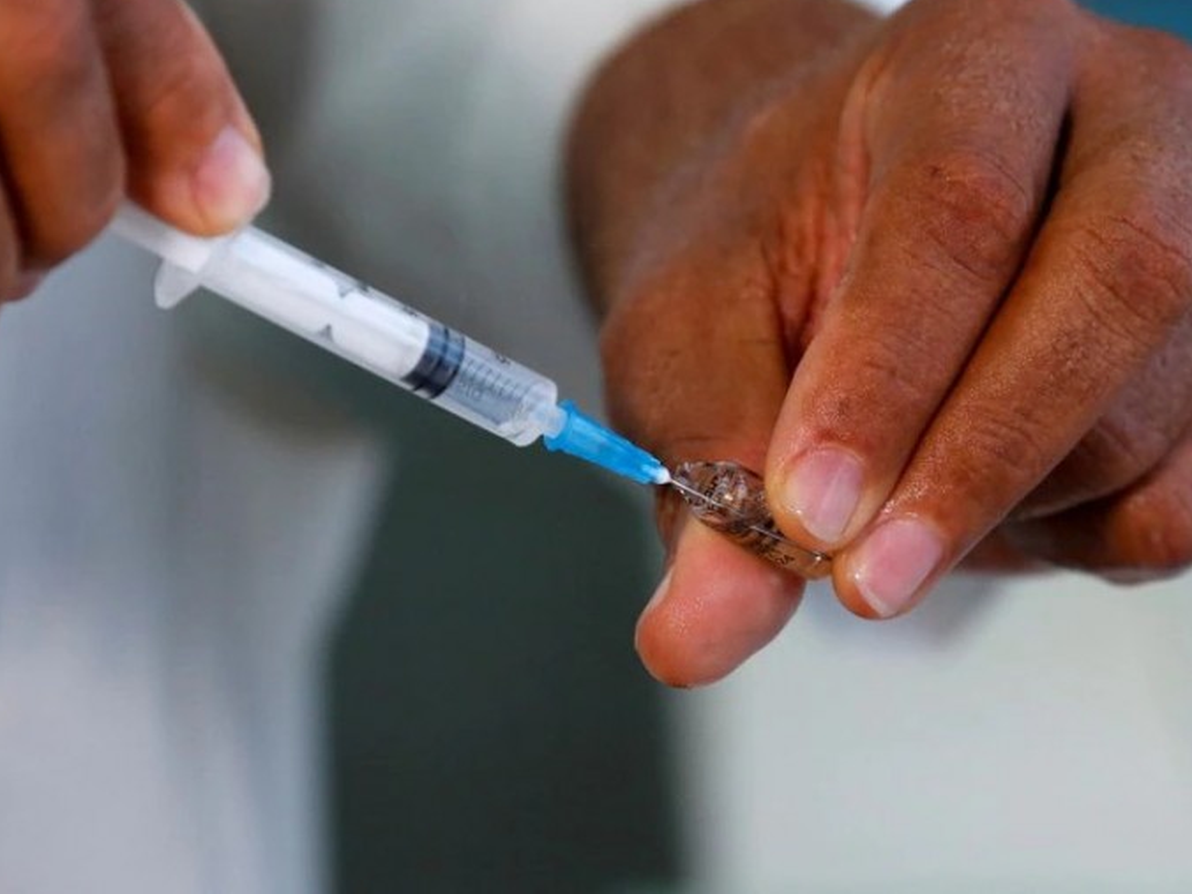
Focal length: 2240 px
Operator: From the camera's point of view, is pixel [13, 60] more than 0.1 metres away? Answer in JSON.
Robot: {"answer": true}
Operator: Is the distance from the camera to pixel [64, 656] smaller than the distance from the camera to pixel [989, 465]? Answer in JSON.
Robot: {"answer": false}
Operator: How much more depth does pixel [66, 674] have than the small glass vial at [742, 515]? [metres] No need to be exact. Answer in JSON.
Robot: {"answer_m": 0.09}
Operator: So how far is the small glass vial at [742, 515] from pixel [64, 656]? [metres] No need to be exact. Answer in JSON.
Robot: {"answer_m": 0.16}
